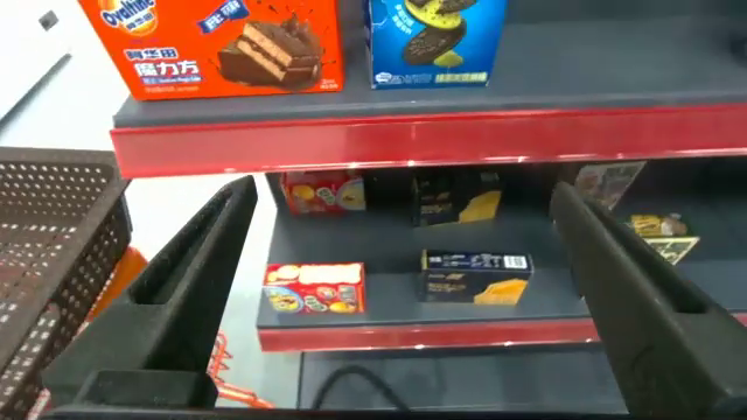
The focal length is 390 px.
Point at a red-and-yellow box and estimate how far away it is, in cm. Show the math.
Location: (314, 289)
Endpoints: (264, 288), (364, 288)
Size in the image = 364 - 264 = 100 px
True size ~ 14.9 cm
Distance = focal length * true size / size in the image = 390 * 14.9 / 100 = 58.1 cm
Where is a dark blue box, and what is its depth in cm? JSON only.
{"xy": [476, 277], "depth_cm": 58.1}
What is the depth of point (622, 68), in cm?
32.0
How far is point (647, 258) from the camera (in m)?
0.09
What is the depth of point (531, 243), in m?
0.71
